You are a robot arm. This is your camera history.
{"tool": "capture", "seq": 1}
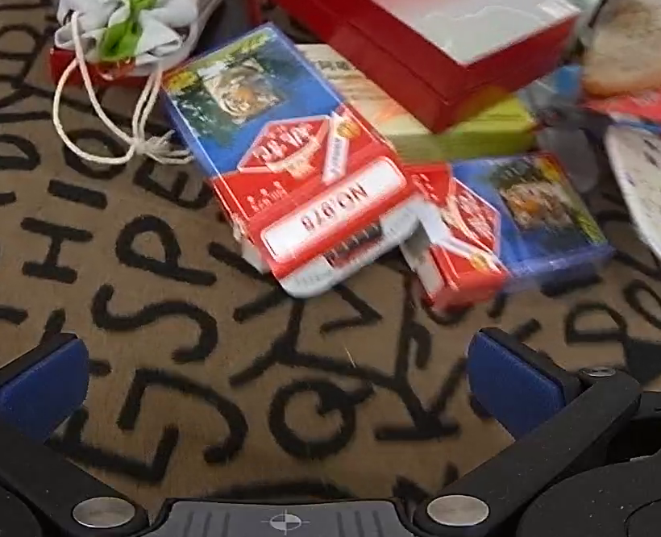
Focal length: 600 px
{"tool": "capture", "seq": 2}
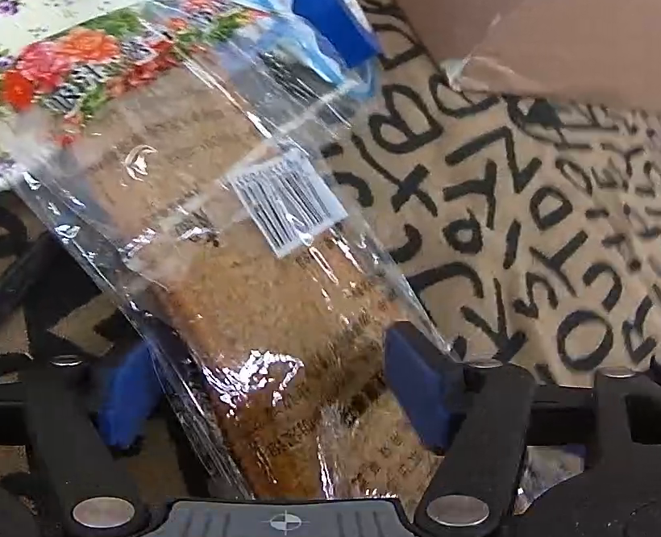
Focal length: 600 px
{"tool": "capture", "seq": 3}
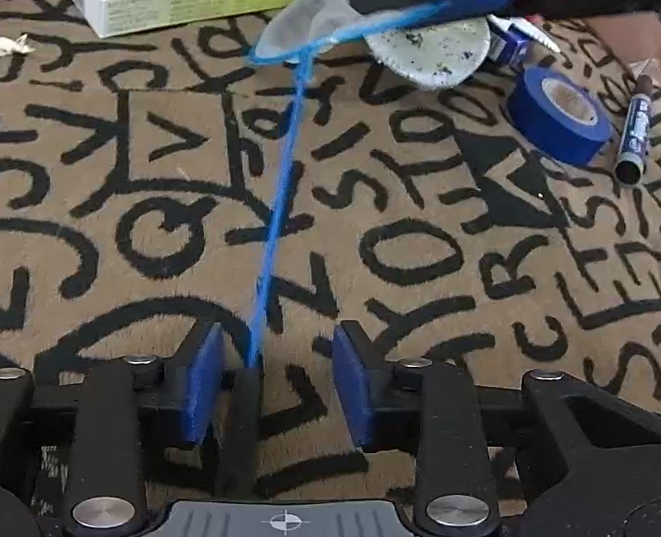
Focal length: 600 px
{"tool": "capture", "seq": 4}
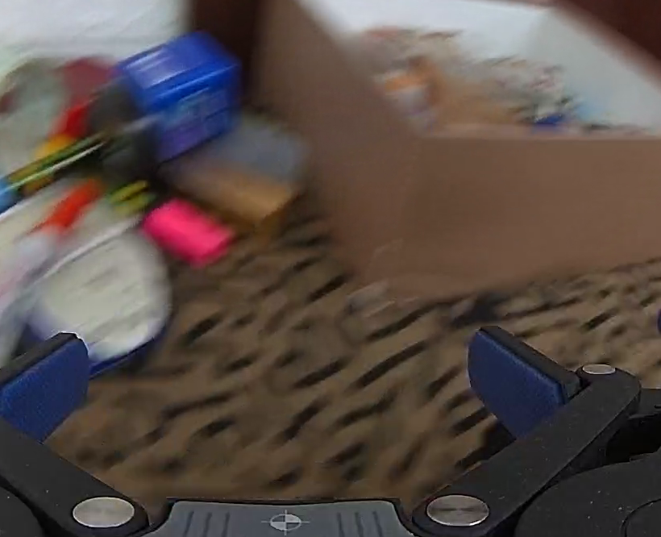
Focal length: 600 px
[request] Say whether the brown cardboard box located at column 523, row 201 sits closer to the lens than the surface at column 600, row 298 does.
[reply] Yes.
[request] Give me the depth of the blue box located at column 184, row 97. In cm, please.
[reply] 34.5cm.
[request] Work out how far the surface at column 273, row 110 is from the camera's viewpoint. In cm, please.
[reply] 46.4cm.
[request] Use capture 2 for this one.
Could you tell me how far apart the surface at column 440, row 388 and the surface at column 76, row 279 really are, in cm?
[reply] 10.7cm.
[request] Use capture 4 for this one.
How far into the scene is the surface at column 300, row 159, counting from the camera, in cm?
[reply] 39.7cm.
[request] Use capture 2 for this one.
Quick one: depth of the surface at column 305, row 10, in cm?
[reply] 23.5cm.
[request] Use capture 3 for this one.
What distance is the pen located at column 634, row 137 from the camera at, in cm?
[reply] 30.5cm.
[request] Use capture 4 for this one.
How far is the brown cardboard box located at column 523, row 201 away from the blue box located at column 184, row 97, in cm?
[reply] 20.7cm.
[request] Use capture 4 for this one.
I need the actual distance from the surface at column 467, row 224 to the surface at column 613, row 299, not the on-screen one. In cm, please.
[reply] 15.3cm.
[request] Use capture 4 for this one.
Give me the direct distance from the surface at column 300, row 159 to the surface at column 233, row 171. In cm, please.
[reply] 4.8cm.
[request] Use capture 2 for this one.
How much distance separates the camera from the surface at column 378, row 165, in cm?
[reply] 24.8cm.
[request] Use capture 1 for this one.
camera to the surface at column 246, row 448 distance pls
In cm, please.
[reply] 18.3cm.
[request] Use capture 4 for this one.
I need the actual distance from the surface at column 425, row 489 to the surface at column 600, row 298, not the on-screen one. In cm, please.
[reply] 20.6cm.
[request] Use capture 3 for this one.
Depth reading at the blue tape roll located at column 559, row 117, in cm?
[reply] 27.7cm.
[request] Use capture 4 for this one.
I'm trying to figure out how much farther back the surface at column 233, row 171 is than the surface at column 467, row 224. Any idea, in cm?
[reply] 5.9cm.
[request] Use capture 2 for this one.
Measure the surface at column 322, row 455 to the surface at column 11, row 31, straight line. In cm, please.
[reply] 15.0cm.
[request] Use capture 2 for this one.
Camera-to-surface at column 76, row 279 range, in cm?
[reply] 16.1cm.
